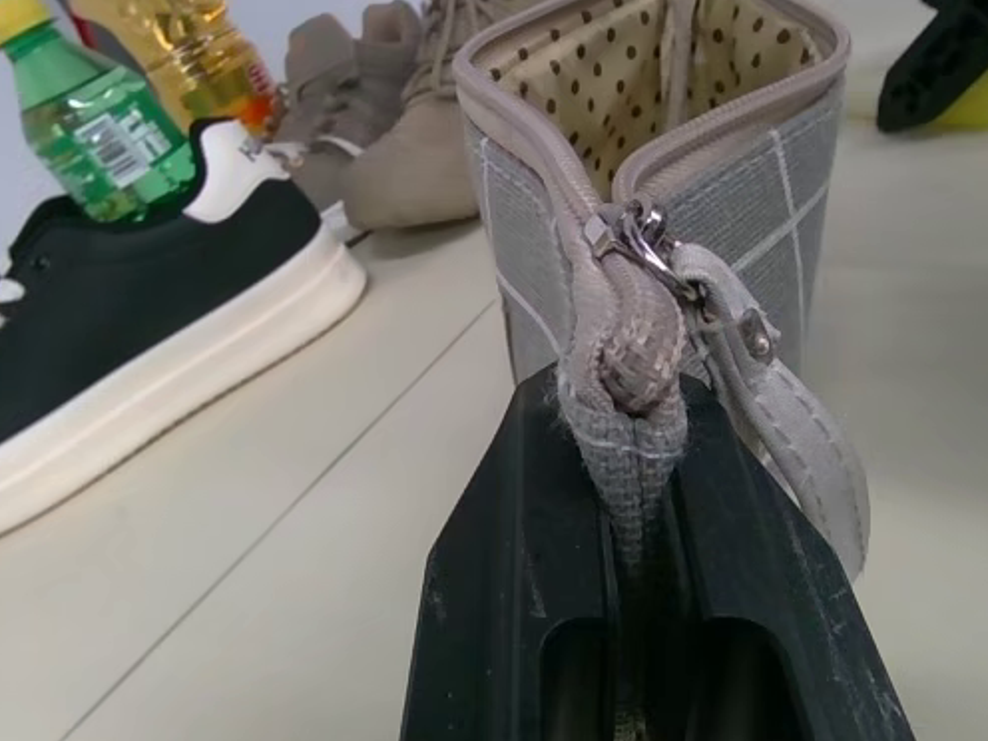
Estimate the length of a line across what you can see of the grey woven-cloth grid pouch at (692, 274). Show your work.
Real size ≈ 6.9 cm
Edge pixels: (505, 304), (818, 255)
Size in pixels = √((818 − 505)² + (304 − 255)²) = 317 px
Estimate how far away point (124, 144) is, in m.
0.353
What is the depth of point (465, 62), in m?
0.161
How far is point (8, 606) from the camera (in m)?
0.304
